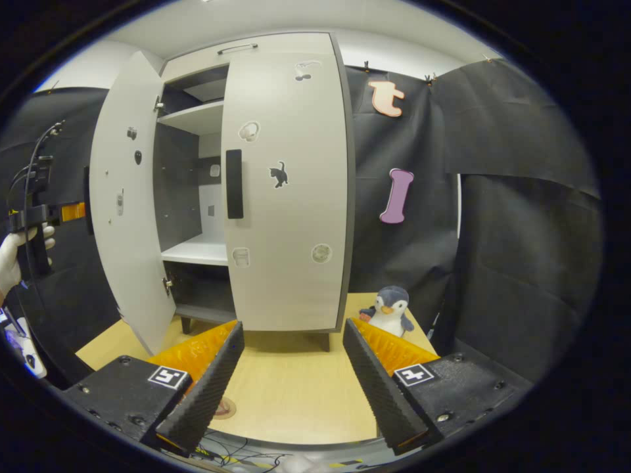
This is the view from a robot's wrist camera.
Input: Distance of the spot at (326, 181) from the lens, in cm? Return JSON.
Output: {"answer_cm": 39.9}
Input: What's farther from the viewpoint: the spot at (242, 228) or the spot at (376, 272)? Return JSON.
Output: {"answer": "spot at (376, 272)"}
Input: Work out whether the spot at (448, 247) or the spot at (408, 336) is the more distant one. Return JSON.
Output: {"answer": "spot at (448, 247)"}
Input: Could you estimate how far the spot at (404, 129) is from the camera, in cm? Return JSON.
Output: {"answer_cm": 85.8}
